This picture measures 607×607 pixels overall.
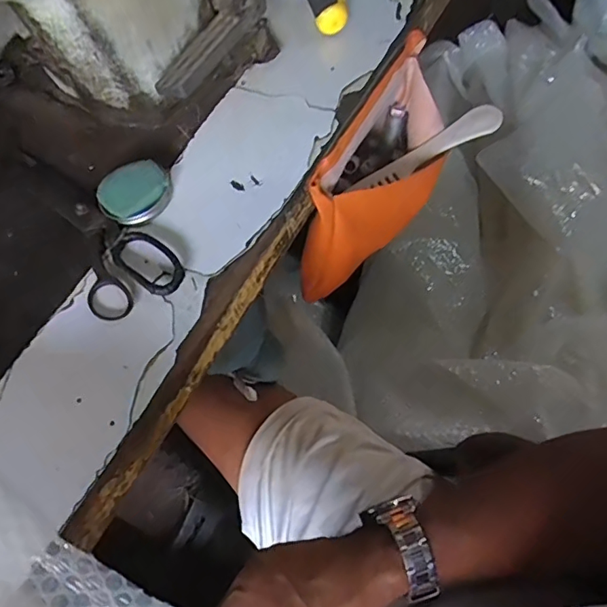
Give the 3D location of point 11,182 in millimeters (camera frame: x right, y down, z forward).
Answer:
(-232, -96, 411)

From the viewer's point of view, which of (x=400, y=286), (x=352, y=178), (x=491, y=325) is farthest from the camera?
(x=491, y=325)

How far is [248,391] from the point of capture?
516 millimetres

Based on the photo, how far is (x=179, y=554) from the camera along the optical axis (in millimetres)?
971

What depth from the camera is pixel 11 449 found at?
1.077 feet

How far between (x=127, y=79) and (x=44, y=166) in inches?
4.03

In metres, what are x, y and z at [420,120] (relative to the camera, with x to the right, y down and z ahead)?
(0.117, -0.182, 0.515)

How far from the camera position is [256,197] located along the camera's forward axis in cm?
39.9

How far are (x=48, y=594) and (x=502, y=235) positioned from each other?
2.754 feet

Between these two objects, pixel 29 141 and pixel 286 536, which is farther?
pixel 286 536

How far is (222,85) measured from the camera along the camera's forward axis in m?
0.448

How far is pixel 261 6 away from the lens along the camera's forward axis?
1.359ft

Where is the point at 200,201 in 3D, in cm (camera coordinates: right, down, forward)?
(-7.9, -7.9, 39.9)

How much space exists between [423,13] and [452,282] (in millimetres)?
489

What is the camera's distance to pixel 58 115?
443 millimetres

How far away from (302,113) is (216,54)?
81 millimetres

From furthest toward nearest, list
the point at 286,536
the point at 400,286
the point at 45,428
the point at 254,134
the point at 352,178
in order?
the point at 400,286 → the point at 352,178 → the point at 286,536 → the point at 254,134 → the point at 45,428

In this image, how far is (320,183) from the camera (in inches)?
16.35

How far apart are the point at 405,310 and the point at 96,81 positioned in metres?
0.579

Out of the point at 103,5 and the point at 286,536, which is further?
the point at 286,536

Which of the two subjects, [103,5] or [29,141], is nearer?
[103,5]

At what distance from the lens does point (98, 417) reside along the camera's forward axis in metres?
0.334

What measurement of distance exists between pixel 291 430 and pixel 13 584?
0.266m
